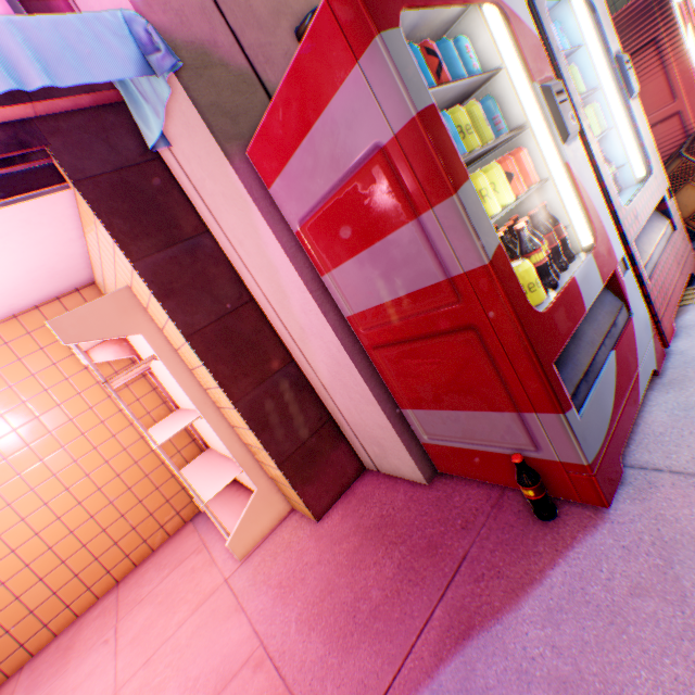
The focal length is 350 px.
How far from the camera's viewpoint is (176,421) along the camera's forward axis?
9.25 feet

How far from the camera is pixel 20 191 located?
180 centimetres

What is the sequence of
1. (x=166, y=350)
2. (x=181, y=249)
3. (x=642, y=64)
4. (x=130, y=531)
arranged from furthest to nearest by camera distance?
(x=642, y=64), (x=130, y=531), (x=166, y=350), (x=181, y=249)

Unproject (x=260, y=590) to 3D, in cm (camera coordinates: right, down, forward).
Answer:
(-53, 146, 210)

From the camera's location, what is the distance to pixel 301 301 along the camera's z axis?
1951 millimetres

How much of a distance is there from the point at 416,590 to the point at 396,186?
169cm

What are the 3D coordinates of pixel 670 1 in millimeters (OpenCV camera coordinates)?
(3011, -3223, 3238)

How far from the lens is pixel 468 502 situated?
1828 mm

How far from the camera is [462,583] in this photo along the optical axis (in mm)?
1466

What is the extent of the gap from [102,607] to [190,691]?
1.86m

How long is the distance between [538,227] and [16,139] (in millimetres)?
2627

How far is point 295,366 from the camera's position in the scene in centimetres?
244

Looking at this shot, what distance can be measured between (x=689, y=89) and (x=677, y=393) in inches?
145

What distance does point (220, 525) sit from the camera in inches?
97.0

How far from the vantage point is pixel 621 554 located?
49.1 inches

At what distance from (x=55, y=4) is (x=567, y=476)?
135 inches

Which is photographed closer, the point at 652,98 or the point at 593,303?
the point at 593,303

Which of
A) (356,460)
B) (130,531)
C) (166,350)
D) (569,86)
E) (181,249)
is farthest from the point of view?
(130,531)

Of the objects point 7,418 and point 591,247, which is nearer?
point 591,247

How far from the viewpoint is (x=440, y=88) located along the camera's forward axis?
1.32 meters

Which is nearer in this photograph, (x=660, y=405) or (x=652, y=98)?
(x=660, y=405)

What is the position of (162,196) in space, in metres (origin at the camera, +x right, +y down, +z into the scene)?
(-1.13, -0.92, 2.11)

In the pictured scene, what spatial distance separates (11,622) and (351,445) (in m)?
3.14
